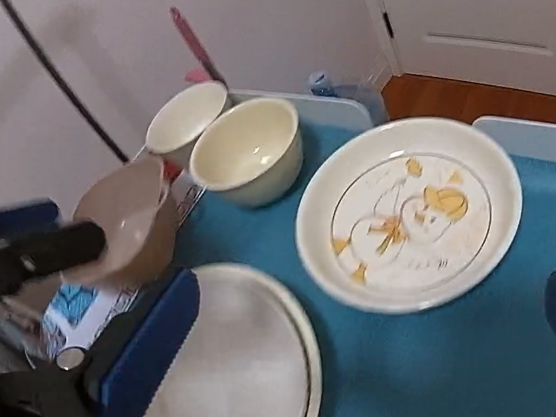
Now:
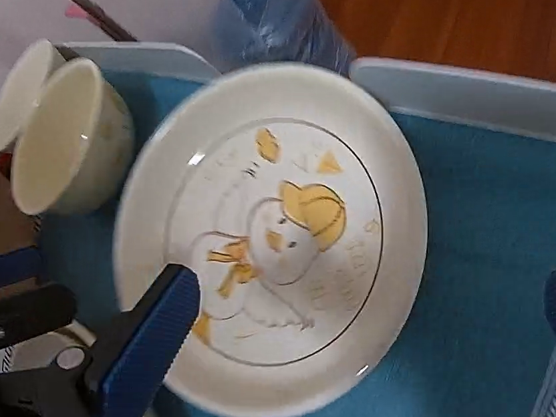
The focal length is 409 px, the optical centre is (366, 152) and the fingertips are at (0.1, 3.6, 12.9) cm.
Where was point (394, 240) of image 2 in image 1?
[498, 217]
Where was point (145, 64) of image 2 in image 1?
[311, 112]
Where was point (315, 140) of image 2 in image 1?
[447, 165]
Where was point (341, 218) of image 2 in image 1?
[464, 206]
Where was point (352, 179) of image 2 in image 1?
[471, 186]
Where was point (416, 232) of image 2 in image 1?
[512, 213]
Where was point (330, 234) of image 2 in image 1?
[457, 214]
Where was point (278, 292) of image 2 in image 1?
[420, 247]
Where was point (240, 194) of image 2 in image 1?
[394, 194]
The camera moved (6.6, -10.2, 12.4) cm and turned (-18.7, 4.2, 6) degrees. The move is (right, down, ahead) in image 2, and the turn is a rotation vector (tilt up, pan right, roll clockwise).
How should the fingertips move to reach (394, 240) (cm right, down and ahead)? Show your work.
Same point in image 1: (498, 217)
Lens distortion: small
Without the rotation = (498, 217) rotated by (18.7, -4.2, -6) degrees = (465, 70)
Shift in y = 70 - 240 = -170 px
Pixels from centre = 70 - 152 = -82 px
Depth = (focal length * move down - pixels from centre * move ahead) / shift = (409 * (-10.2) - (-82) * 12.4) / (-170) = (-4171.8 - (-1016.8)) / (-170) = -3155 / (-170) = 18.6 cm
Right of the camera = (x - centre x) * depth / focal length = (394 - 366) * 18.6 / 409 = 1.3 cm
Down from the camera = (y - centre y) * depth / focal length = (240 - 152) * 18.6 / 409 = 4.0 cm
From the fingertips = (right, down, depth) - fingertips = (1.3, 4.0, 18.6) - (0.1, 3.6, 12.9) = (1.2, 0.4, 5.7) cm
Is that point where the fingertips would close? no
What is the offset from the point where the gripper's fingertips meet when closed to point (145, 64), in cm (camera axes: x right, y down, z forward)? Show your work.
Same point in image 1: (311, 112)
Lens distortion: too large to triangulate
Depth ~ 27.6 cm
Right of the camera ~ -17.0 cm
Down from the camera ~ -6.7 cm
From the fingertips = (right, down, depth) - fingertips = (-17.0, -6.7, 27.6) - (0.1, 3.6, 12.9) = (-17.1, -10.3, 14.7) cm
Is that point where the fingertips would close? no
